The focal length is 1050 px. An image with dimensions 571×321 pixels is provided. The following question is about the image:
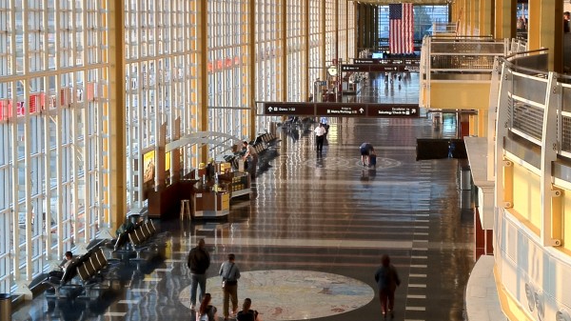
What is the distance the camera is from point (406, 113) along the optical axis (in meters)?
39.2

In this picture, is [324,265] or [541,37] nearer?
[541,37]

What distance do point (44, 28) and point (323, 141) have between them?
1020 inches

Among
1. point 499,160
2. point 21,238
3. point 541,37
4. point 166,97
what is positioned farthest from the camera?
point 166,97

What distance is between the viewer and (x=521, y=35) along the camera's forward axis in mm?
36695

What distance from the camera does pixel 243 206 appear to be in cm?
3629

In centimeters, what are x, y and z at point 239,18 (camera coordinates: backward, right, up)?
(-5225, -231, 710)

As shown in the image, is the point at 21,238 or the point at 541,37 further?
the point at 21,238

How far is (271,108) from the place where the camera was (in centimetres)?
4117

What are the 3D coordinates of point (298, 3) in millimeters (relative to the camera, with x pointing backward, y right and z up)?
(-74444, 918, 11227)

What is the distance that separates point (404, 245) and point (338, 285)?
5.11m

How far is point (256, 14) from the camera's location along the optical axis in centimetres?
5696

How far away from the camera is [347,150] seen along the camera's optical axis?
52.7 m

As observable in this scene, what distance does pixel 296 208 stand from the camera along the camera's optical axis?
3565 cm

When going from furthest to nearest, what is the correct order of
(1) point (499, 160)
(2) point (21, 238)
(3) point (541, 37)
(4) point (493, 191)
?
1. (2) point (21, 238)
2. (3) point (541, 37)
3. (4) point (493, 191)
4. (1) point (499, 160)

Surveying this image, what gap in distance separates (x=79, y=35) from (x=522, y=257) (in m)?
20.5

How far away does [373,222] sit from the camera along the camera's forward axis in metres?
32.9

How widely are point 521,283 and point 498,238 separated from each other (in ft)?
5.67

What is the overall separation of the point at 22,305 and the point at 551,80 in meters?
17.3

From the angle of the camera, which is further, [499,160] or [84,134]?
[84,134]

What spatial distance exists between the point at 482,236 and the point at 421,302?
3179mm

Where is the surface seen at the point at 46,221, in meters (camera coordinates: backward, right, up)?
(-26.65, -5.99, -1.51)

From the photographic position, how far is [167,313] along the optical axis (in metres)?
22.5
